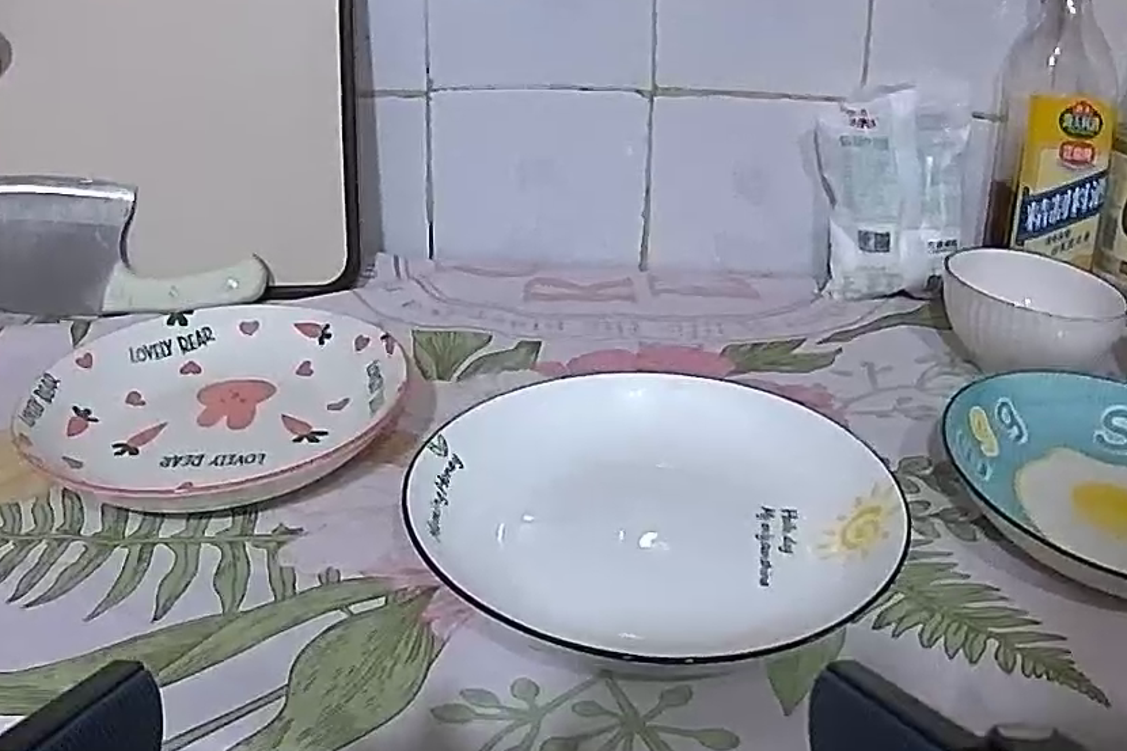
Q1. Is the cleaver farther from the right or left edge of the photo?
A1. Right.

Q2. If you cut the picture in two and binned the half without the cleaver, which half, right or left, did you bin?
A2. Right.

